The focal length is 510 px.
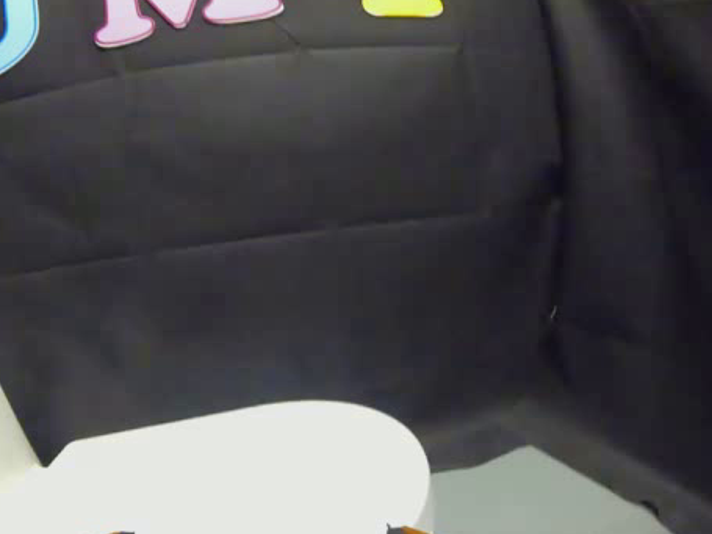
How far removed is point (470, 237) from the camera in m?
0.99

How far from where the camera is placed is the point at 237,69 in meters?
0.85

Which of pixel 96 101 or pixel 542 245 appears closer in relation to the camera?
pixel 96 101

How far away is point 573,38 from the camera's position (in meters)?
0.90

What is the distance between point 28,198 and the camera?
0.81 metres

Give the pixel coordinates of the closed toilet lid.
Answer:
(227,509)

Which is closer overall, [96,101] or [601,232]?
[96,101]

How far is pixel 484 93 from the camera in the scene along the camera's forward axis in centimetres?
94.3

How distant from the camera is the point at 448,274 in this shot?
99.0 cm

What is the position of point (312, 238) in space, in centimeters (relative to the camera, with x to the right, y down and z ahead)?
(-7.7, -5.9, 92.0)

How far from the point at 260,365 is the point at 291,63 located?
65.4 cm

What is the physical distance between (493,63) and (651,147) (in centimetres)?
35.7

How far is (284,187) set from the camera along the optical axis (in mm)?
895

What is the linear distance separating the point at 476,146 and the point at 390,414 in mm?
644

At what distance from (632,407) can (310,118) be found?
89.4 cm

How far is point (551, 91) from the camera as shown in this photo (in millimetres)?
971

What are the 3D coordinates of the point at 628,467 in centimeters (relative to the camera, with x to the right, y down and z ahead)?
(57.9, 43.4, 86.7)
